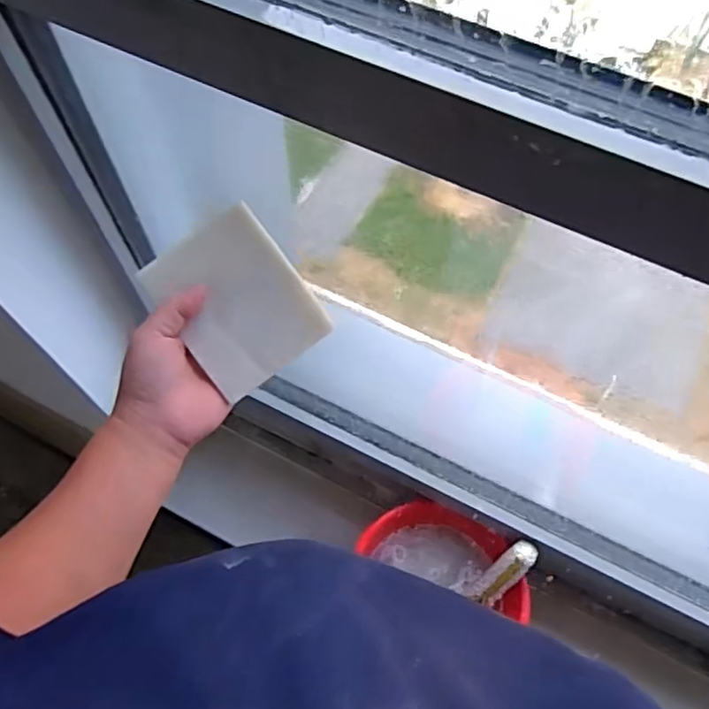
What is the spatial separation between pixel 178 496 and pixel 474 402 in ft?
2.231

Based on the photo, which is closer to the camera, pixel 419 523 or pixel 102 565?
pixel 102 565

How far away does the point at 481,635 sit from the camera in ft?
0.990

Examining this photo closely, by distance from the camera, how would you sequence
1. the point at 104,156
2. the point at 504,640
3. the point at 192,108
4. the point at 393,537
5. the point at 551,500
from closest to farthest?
the point at 504,640
the point at 104,156
the point at 192,108
the point at 551,500
the point at 393,537

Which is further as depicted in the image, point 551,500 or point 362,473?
point 362,473

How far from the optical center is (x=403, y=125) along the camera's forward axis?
44.3cm

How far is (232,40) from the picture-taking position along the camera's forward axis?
424mm

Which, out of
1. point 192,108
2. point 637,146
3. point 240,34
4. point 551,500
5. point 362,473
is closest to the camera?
point 637,146

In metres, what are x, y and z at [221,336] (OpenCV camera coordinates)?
(-0.099, -0.014, 0.461)

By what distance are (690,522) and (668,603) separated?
0.661ft

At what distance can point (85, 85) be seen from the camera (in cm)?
64.5

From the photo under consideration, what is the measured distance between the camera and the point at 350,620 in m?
0.281

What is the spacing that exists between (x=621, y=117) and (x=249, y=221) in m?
0.257

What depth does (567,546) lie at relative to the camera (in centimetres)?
94.3

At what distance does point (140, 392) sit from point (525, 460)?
32.70 inches

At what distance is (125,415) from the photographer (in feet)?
1.354

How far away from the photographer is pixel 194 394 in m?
0.438

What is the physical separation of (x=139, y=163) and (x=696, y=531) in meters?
1.061

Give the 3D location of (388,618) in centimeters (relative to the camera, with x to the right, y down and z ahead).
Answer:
(1.6, 12.5, 29.2)

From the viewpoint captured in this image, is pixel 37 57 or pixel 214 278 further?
pixel 37 57

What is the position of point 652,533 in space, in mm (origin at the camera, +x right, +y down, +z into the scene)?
(522, 313, 1080)

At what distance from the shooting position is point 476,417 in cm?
112.0

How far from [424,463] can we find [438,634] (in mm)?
710
